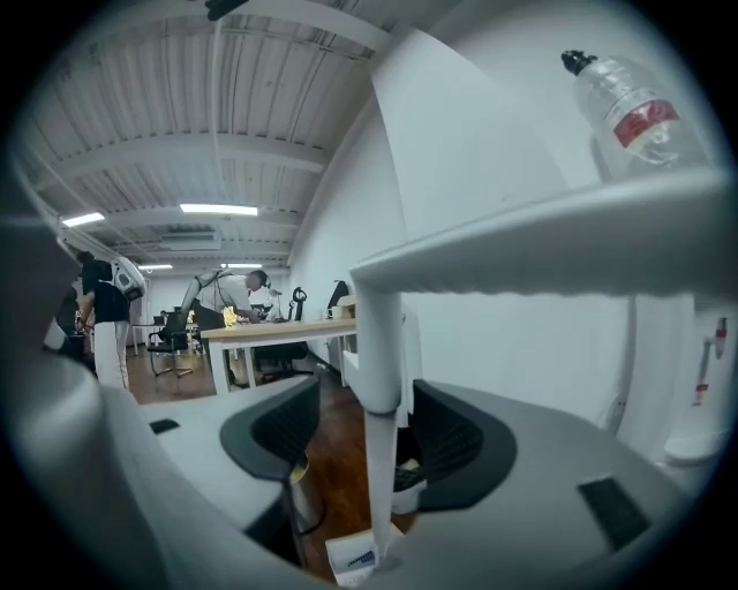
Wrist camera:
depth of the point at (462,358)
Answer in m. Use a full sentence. The depth of the point at (462,358) is 0.464 m.
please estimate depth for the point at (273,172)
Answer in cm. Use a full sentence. Measured from the camera, the point at (273,172) is 223.2 cm away.
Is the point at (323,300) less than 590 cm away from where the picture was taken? Yes.
